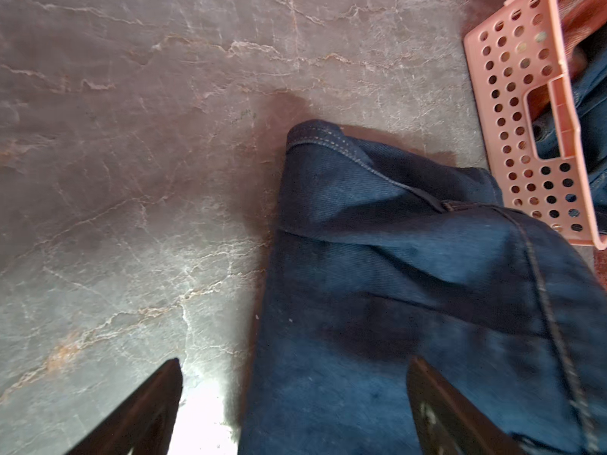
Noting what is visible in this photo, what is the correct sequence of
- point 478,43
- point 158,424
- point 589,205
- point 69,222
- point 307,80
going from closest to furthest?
point 158,424, point 69,222, point 307,80, point 589,205, point 478,43

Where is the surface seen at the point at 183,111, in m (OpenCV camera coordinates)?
(-0.080, -0.072, 0.167)

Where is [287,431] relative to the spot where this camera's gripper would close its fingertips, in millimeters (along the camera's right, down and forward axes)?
(-5, 55, 47)

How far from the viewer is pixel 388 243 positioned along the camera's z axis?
14.9 cm

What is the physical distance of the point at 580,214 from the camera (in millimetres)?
262

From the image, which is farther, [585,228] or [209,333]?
[585,228]

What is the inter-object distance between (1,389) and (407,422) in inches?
8.21

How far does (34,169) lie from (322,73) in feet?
0.67

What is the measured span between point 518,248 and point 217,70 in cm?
21.9

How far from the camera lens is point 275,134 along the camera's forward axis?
19.7cm

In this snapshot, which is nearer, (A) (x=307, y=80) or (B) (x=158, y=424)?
(B) (x=158, y=424)

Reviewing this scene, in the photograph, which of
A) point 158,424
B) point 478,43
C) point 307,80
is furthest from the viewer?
point 478,43

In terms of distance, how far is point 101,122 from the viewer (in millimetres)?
146

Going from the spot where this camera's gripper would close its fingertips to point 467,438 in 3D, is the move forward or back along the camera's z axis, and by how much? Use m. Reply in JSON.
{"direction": "back", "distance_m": 0.029}

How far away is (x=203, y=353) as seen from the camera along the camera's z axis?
16.7 centimetres

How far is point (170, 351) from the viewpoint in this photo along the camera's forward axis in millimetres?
158

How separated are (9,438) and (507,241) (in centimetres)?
28.3

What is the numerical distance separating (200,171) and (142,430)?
0.14 meters

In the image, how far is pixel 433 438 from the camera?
8.2cm

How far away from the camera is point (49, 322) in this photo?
0.13 meters

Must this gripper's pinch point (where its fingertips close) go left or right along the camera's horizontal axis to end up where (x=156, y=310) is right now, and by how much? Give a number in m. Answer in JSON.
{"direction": "left", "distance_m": 0.087}

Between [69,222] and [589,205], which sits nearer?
[69,222]

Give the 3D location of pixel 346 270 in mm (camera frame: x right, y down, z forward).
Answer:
(25, 24, 155)

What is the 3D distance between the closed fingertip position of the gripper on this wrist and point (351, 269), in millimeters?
74

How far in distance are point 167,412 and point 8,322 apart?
11.4cm

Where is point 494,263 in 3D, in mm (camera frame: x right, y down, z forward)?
(112, 20, 154)

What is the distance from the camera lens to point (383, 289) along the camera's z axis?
154mm
